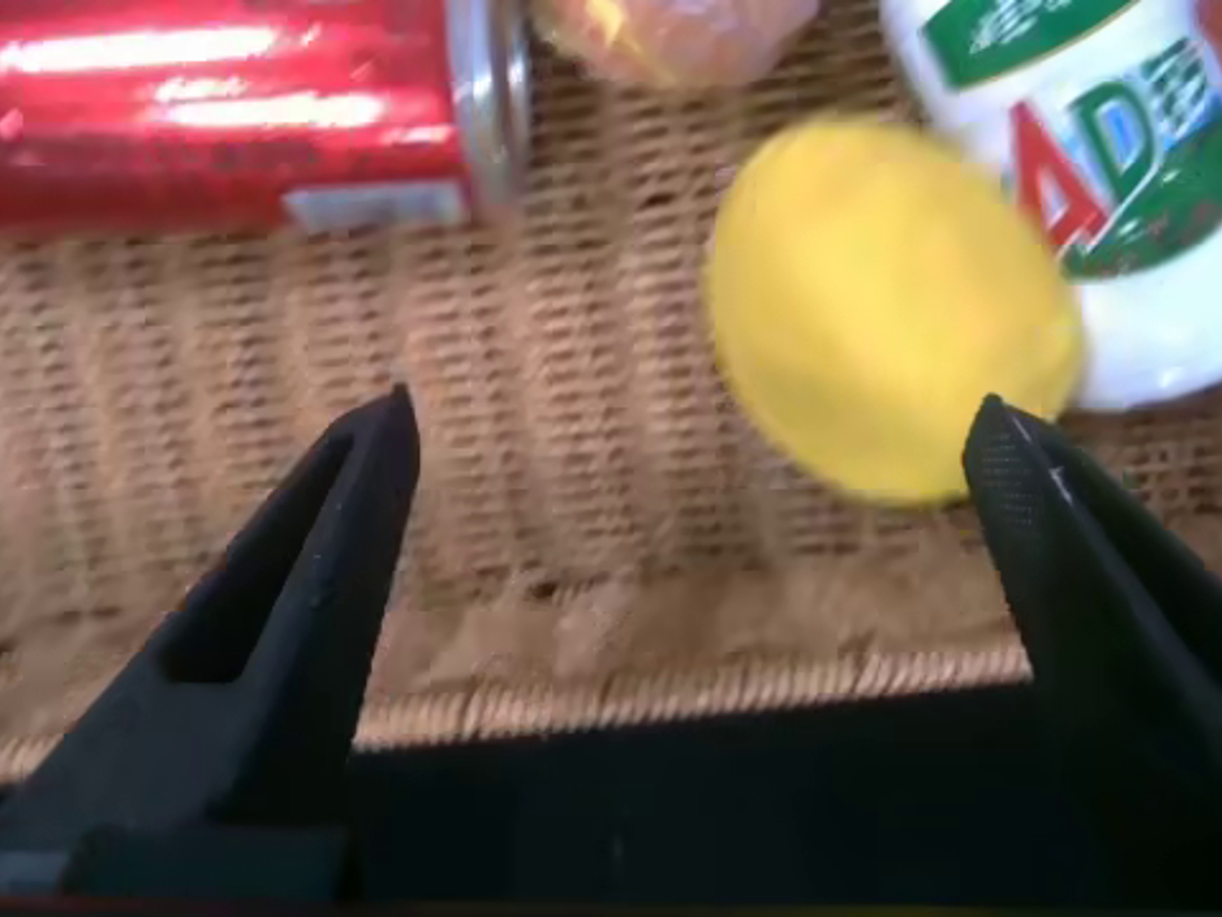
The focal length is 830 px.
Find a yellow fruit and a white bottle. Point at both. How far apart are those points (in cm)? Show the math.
Yellow fruit: at (892, 301), depth ~ 14.4 cm
White bottle: at (1067, 85), depth ~ 15.4 cm
Difference in the image plane ~ 5.6 cm
Depth difference = 15.4 - 14.4 = 1.0 cm
Distance = sqrt(difference in the image plane**2 + depth difference**2) = sqrt(5.6**2 + 1.0**2) = 5.7 cm
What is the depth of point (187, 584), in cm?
22.3
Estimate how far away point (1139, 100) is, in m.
0.151
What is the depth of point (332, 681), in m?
0.091
